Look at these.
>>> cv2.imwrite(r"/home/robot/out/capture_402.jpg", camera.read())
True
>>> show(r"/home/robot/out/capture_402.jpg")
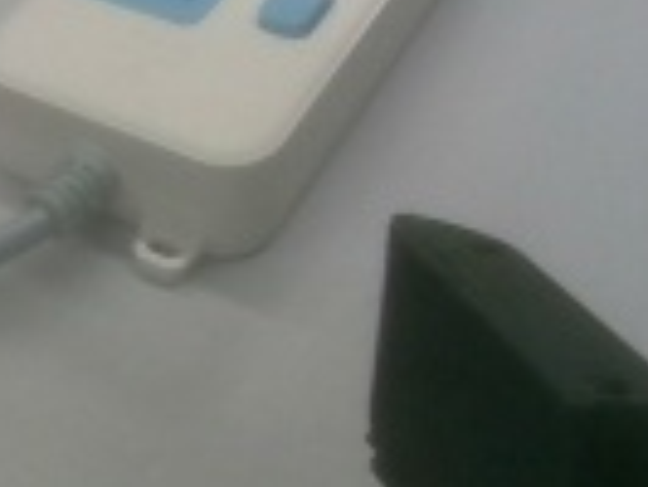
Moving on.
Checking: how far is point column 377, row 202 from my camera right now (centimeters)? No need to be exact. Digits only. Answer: 24
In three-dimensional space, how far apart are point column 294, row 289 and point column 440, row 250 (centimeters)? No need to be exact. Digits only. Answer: 12
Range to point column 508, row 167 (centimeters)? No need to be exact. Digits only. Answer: 25
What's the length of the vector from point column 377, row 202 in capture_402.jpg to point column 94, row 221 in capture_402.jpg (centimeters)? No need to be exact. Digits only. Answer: 6
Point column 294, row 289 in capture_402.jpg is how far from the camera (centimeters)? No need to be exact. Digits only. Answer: 22
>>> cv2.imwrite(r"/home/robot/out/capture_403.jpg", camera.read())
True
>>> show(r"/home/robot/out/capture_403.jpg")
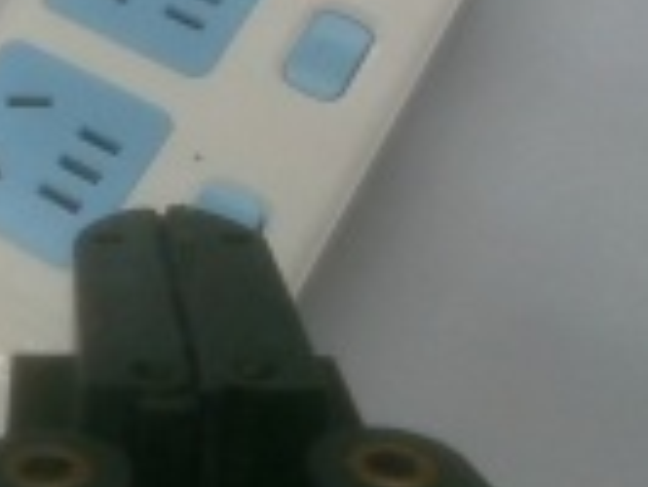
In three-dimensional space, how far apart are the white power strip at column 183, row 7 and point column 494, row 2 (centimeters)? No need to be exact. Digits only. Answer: 8
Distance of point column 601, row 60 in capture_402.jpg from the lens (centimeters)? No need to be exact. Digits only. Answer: 27
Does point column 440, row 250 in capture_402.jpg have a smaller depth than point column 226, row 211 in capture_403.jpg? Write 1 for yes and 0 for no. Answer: 1
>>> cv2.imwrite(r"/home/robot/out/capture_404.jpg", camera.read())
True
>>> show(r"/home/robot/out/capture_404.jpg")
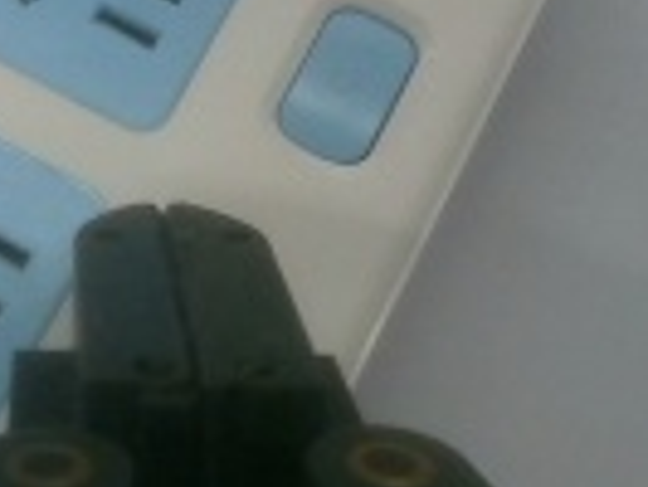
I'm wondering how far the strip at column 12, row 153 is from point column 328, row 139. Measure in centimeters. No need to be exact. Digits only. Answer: 4
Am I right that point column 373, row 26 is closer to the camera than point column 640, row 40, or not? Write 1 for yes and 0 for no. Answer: 1
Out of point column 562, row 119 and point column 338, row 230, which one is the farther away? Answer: point column 562, row 119
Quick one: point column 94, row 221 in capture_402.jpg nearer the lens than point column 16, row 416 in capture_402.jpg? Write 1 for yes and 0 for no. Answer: 0
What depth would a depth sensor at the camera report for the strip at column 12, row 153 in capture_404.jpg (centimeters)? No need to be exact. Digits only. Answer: 11
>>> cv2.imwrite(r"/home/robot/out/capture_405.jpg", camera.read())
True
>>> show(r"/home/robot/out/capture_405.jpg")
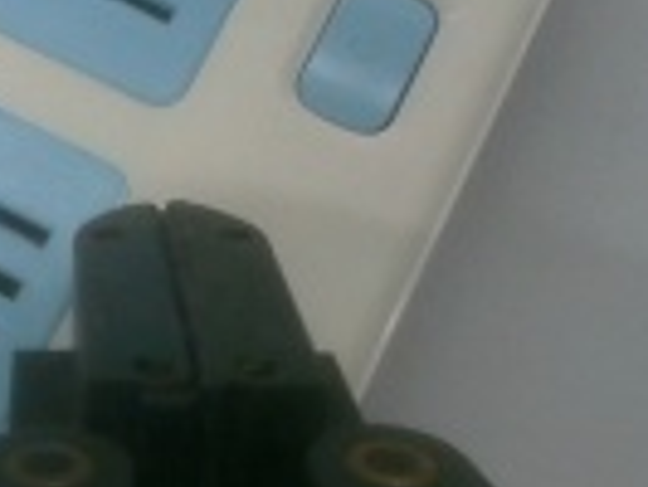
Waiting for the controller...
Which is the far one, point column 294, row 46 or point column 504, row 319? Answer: point column 504, row 319
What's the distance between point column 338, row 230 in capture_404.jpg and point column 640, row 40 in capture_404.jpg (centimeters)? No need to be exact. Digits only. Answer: 7
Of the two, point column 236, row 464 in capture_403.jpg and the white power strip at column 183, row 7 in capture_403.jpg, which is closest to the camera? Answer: point column 236, row 464 in capture_403.jpg
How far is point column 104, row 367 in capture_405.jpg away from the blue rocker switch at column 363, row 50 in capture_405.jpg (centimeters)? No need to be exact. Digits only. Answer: 6
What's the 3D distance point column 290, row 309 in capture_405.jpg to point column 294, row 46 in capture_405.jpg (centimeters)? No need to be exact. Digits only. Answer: 5
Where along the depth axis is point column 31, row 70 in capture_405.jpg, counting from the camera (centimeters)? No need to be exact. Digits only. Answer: 11
